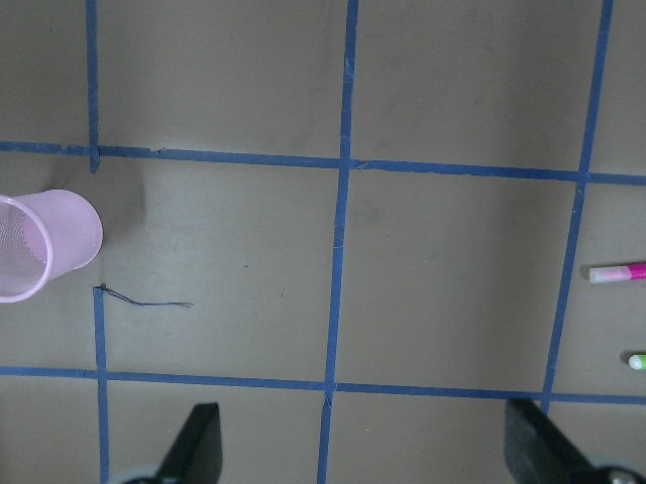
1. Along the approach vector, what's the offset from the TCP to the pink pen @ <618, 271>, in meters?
About 0.320 meters, forward only.
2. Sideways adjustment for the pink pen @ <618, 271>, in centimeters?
28.6 centimeters to the right.
